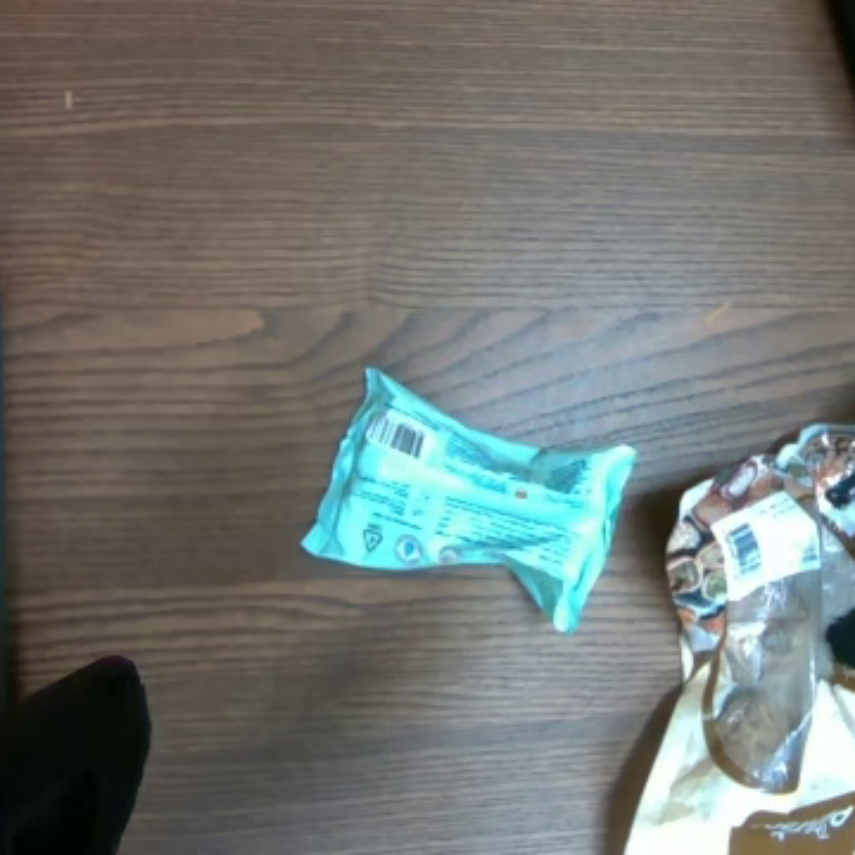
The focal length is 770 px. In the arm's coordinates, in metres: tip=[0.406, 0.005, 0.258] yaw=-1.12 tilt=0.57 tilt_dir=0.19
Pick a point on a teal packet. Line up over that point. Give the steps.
Teal packet: at (447, 497)
Going straight down, the gripper lands at: (450, 562)
Error right in the picture ≈ -0.002 m
Error up in the picture ≈ 0.028 m
Picture right, in the arm's axes = (cos(yaw), sin(yaw)) = (cos(-1.12), sin(-1.12)) = (0.436, -0.900)
Picture up, in the arm's axes = (-sin(yaw), cos(yaw)) = (0.900, 0.436)
Move = error right · picture right + error up · picture up = -0.002 · (0.436, -0.900) + 0.028 · (0.900, 0.436) = (0.024, 0.014) m
New position = tip + move = (0.406, 0.005) + (0.024, 0.014) = (0.430, 0.019) m
Length of the move = √(0.024² + 0.014²) = 0.028 m
Already lined up (within 0.02 m)? 0.028 ≥ 0.02, so no
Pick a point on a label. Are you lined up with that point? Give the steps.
Label: at (768, 533)
Going straight down, the gripper lands at: (450, 562)
Error right in the picture ≈ 0.138 m
Error up in the picture ≈ 0.013 m
Picture right, in the arm's axes = (cos(yaw), sin(yaw)) = (cos(-1.12), sin(-1.12)) = (0.436, -0.900)
Picture up, in the arm's axes = (-sin(yaw), cos(yaw)) = (0.900, 0.436)
Move = error right · picture right + error up · picture up = 0.138 · (0.436, -0.900) + 0.013 · (0.900, 0.436) = (0.072, -0.119) m
New position = tip + move = (0.406, 0.005) + (0.072, -0.119) = (0.478, -0.114) m
Length of the move = √(0.072² + (-0.119)²) = 0.139 m
Lined up (within 0.02 m)? 0.139 ≥ 0.02, so no
